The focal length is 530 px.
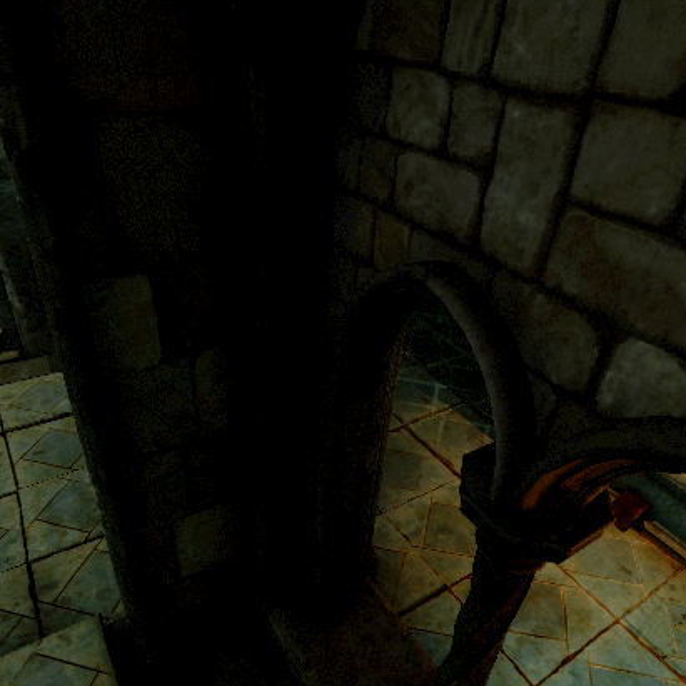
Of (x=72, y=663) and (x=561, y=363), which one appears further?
(x=72, y=663)

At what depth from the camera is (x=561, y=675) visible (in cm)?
372

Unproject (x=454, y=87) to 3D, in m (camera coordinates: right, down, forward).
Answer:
(0.32, -0.72, 1.55)

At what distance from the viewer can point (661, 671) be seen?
12.4 feet

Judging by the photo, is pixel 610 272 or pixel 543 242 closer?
pixel 610 272

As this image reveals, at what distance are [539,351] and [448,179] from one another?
59 centimetres

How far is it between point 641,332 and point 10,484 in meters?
5.35

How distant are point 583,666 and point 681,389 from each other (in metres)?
3.60

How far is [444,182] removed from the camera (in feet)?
5.48

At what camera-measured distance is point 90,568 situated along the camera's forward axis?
4.15 meters

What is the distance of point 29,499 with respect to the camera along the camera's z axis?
468cm

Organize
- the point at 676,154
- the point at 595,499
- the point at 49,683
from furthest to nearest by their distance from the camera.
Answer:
the point at 49,683
the point at 595,499
the point at 676,154

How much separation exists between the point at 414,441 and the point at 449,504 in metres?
0.96

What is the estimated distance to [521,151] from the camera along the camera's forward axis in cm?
141

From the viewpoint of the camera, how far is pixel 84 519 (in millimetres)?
4526

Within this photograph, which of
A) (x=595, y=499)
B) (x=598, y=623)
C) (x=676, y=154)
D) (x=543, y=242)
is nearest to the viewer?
(x=676, y=154)

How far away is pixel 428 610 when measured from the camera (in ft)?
13.4

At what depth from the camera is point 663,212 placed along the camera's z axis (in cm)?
114

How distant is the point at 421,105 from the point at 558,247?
0.65 meters

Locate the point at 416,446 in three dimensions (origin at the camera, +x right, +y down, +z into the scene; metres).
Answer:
(0.81, 1.15, 5.80)

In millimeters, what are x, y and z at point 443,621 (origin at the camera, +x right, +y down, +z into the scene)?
(778, 2163, 4010)

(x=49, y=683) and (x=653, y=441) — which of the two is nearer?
(x=653, y=441)

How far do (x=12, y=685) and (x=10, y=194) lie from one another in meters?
10.2
